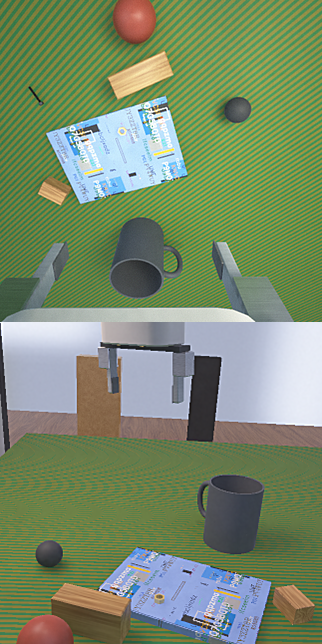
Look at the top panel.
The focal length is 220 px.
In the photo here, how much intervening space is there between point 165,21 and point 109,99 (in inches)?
5.63

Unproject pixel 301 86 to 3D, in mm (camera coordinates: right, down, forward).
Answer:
(220, -116, 359)

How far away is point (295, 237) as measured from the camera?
46.7 centimetres

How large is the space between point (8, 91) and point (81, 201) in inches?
8.96

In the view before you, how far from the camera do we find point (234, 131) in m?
0.39

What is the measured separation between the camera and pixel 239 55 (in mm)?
343

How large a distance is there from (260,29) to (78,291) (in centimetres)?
64.4

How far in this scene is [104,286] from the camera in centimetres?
52.7

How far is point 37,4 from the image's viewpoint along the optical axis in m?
0.32

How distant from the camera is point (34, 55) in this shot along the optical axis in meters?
0.34

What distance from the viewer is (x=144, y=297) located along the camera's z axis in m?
0.39

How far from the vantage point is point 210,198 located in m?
0.43

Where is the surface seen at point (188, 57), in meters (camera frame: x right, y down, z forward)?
(0.042, -0.158, 0.344)

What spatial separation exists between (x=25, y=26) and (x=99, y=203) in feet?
1.04

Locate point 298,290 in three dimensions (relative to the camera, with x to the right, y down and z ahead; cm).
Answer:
(31.2, 29.6, 52.2)

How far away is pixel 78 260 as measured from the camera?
0.50 m

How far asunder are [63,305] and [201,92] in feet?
1.96
